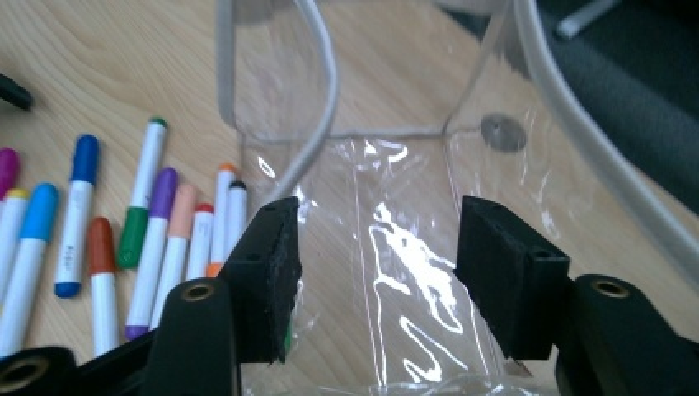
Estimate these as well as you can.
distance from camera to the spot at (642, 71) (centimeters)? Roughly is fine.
about 139 cm
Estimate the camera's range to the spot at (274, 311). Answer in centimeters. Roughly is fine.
about 7 cm
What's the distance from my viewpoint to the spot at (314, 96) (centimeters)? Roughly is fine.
about 36 cm
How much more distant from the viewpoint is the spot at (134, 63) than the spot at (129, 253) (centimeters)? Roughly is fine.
about 8 cm
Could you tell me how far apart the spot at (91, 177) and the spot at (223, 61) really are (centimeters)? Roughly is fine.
about 17 cm
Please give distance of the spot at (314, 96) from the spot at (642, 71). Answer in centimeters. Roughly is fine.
about 161 cm
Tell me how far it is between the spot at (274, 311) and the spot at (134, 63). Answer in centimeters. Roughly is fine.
about 38 cm
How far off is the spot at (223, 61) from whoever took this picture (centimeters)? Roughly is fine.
about 21 cm
